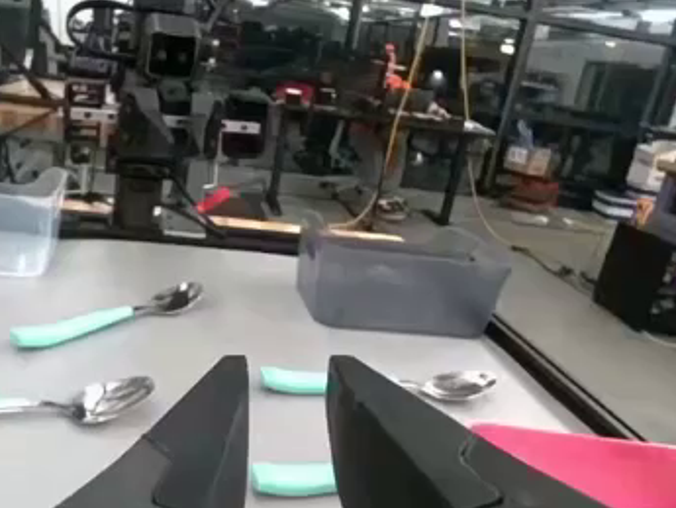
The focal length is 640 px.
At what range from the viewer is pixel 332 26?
12.970 ft

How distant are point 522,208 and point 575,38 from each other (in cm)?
118.3

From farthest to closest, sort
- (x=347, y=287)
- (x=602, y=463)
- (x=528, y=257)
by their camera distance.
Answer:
1. (x=528, y=257)
2. (x=347, y=287)
3. (x=602, y=463)

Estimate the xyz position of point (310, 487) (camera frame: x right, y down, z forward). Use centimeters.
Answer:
(-1.6, 12.9, 34.9)

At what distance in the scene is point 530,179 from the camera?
4.844 metres

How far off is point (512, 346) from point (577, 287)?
3120 mm

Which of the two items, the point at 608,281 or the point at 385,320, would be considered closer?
the point at 385,320

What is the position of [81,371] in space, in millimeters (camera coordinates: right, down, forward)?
(-174, 80, 409)

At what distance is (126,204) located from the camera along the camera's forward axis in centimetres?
70.8

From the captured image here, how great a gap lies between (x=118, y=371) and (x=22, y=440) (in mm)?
94

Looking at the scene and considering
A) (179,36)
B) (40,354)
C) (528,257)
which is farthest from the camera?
(528,257)

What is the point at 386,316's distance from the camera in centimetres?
62.6

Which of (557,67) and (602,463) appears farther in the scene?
(557,67)

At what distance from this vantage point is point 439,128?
4.014m

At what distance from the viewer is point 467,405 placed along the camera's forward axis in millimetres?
486

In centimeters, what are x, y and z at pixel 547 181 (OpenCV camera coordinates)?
(147.8, -51.6, 487.3)

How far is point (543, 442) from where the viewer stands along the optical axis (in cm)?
36.3

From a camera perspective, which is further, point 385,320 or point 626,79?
point 626,79

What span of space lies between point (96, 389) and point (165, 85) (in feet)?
0.920

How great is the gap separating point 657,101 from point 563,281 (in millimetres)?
2003

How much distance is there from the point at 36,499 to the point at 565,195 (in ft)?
16.410

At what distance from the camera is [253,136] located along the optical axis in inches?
23.43

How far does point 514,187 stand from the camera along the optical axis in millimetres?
4848
